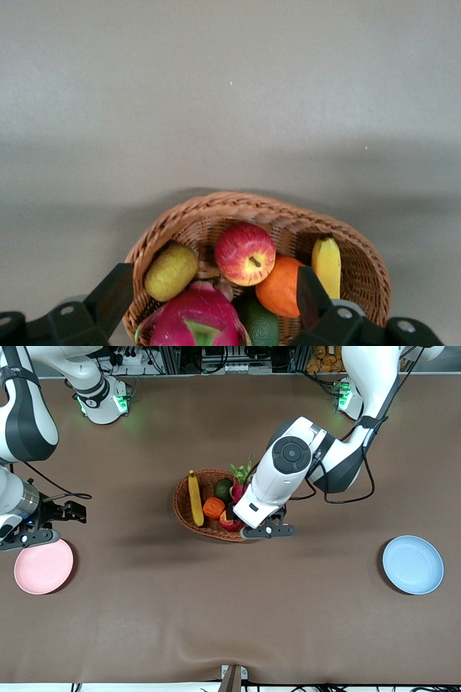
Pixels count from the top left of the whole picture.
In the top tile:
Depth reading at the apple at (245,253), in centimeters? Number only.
30.9

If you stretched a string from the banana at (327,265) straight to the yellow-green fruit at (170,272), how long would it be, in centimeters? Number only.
18.9

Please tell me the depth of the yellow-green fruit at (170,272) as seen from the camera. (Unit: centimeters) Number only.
30.6

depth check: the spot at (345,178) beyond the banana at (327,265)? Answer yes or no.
Yes.

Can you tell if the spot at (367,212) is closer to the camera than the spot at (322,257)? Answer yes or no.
No.

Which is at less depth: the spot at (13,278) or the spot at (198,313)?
spot at (198,313)

